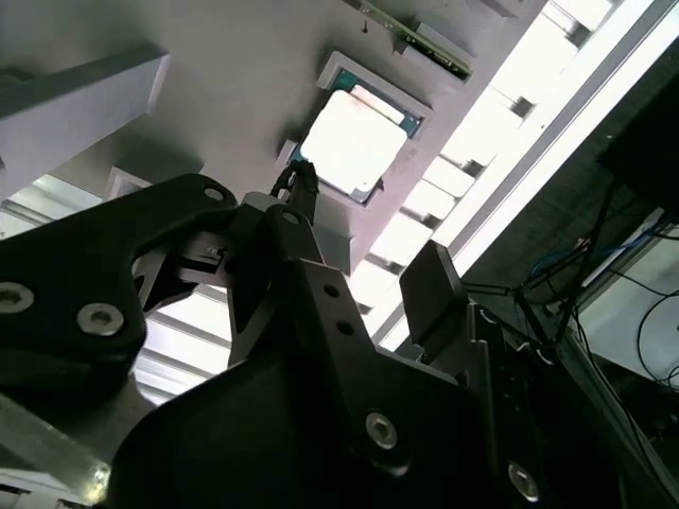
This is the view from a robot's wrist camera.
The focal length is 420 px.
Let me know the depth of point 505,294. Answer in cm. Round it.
121
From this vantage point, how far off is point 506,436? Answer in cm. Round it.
8
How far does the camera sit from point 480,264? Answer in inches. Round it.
51
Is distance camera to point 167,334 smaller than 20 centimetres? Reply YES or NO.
NO
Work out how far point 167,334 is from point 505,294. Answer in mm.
1087
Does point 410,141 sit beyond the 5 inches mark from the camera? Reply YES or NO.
YES
